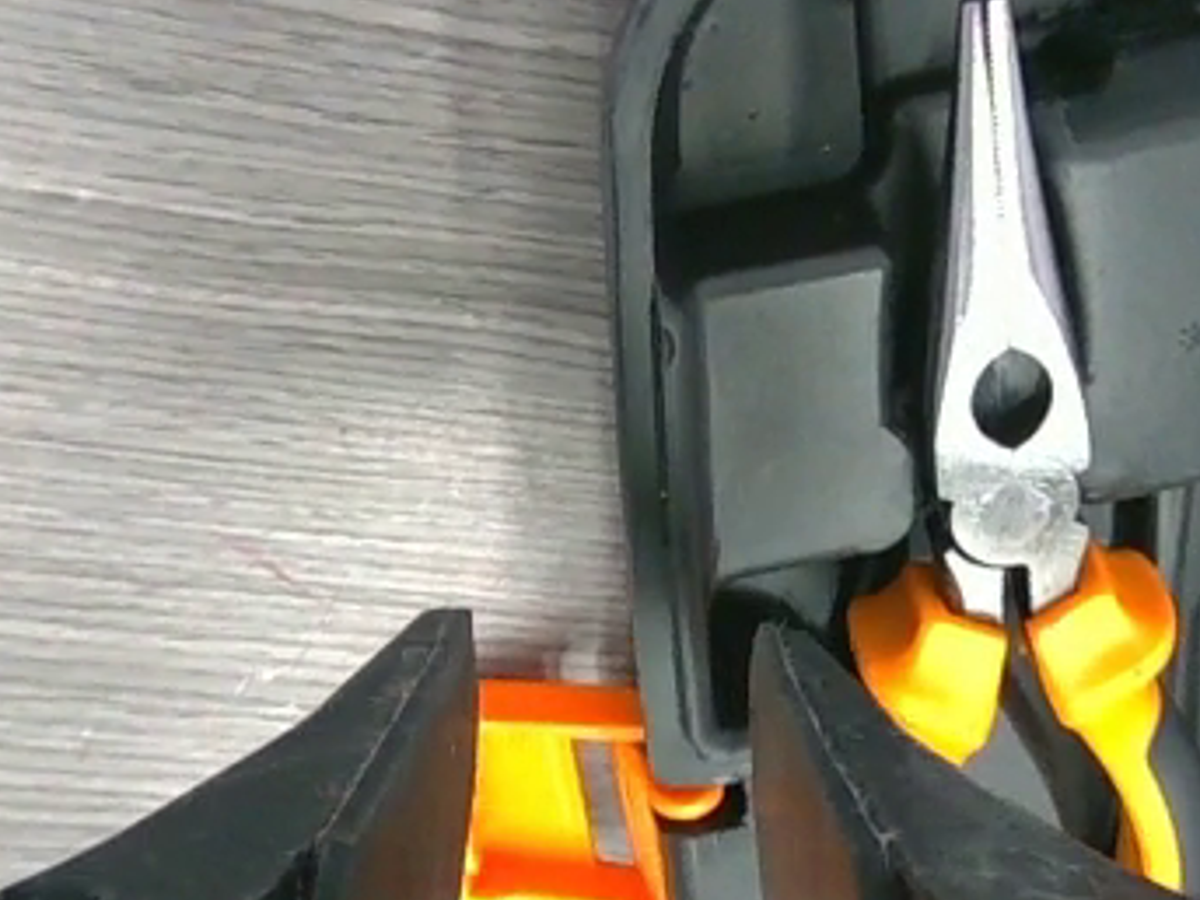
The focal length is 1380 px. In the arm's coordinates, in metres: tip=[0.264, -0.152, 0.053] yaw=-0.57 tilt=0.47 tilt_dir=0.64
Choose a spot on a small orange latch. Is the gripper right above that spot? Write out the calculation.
Small orange latch: pixel (530, 859)
Going straight down, the gripper lands at: (553, 480)
Error right in the image ≈ -0.005 m
Error up in the image ≈ -0.052 m
Image right, in the arm's axes = (cos(yaw), sin(yaw)) = (cos(-0.57), sin(-0.57)) = (0.842, -0.540)
Image up, in the arm's axes = (-sin(yaw), cos(yaw)) = (0.540, 0.842)
Move = error right × image right + error up × image up = -0.005 × (0.842, -0.540) + (-0.052) × (0.540, 0.842) = (-0.032, -0.041) m
Target = tip + move = (0.264, -0.152) + (-0.032, -0.041) = (0.232, -0.193) m
Distance to move = √((-0.032)² + (-0.041)²) = 0.052 m
Lined up (within 0.02 m)? 0.052 ≥ 0.02, so no
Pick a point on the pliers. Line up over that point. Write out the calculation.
Pliers: pixel (1026, 569)
Going straight down, the gripper lands at: (553, 480)
Error right in the image ≈ 0.054 m
Error up in the image ≈ 0.000 m
Image right, in the arm's axes = (cos(yaw), sin(yaw)) = (cos(-0.57), sin(-0.57)) = (0.842, -0.540)
Image up, in the arm's axes = (-sin(yaw), cos(yaw)) = (0.540, 0.842)
Move = error right × image right + error up × image up = 0.054 × (0.842, -0.540) + 0.000 × (0.540, 0.842) = (0.045, -0.029) m
Target = tip + move = (0.264, -0.152) + (0.045, -0.029) = (0.309, -0.181) m
Distance to move = √(0.045² + (-0.029)²) = 0.054 m
Already lined up (within 0.02 m)? 0.054 ≥ 0.02, so no
